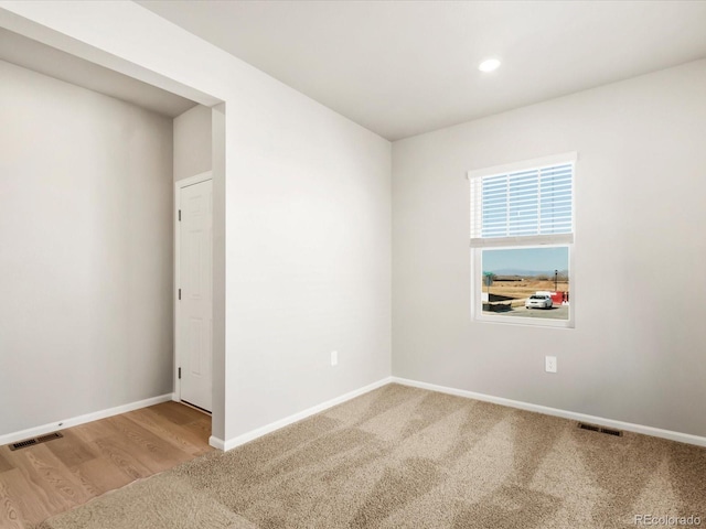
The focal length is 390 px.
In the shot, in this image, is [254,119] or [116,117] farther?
[116,117]

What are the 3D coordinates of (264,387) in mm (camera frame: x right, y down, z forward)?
(-651, 901, 2865)

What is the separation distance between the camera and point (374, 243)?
4047 mm

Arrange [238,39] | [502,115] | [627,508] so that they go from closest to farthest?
[627,508], [238,39], [502,115]

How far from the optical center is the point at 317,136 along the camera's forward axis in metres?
3.38

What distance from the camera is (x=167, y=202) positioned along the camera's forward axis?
3746 mm

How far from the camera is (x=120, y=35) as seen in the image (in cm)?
207

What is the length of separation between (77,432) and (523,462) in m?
3.15

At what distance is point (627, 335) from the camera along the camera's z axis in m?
2.90

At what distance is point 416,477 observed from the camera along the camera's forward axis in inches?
88.5

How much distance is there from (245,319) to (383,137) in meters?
2.48

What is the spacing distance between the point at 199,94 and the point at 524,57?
2164 mm

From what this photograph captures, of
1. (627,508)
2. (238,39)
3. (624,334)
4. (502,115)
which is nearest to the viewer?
(627,508)

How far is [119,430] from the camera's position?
2.97 m

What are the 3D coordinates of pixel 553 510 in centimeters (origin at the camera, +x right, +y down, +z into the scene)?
(100, 123, 194)

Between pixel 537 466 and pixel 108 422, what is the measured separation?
10.4 feet

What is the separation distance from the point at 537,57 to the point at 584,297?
1802mm

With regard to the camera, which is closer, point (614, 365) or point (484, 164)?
point (614, 365)

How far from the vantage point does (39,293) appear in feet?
9.54

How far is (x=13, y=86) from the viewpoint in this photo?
9.19ft

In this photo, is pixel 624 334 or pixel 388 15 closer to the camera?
pixel 388 15

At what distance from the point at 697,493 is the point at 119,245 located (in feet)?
14.1

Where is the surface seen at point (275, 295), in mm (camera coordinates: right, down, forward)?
(-590, 239, 2969)
